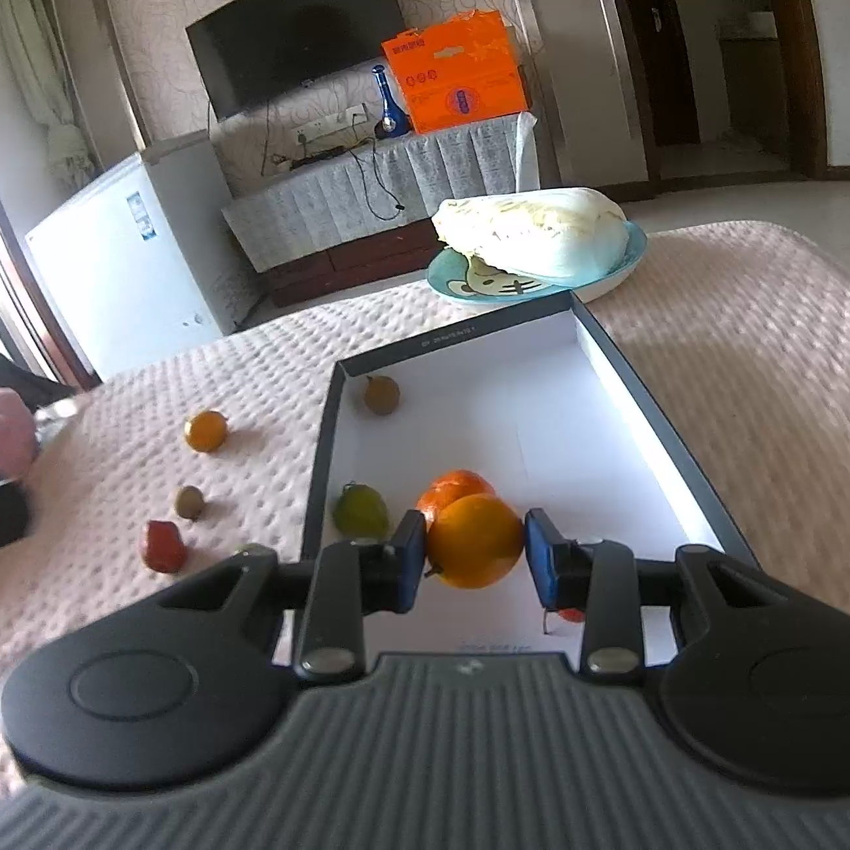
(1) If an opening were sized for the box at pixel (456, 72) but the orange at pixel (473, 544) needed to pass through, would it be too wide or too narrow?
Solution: too wide
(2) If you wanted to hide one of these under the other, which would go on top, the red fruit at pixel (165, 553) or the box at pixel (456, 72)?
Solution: the box
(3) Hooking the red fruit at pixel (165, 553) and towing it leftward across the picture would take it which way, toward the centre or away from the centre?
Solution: away from the centre
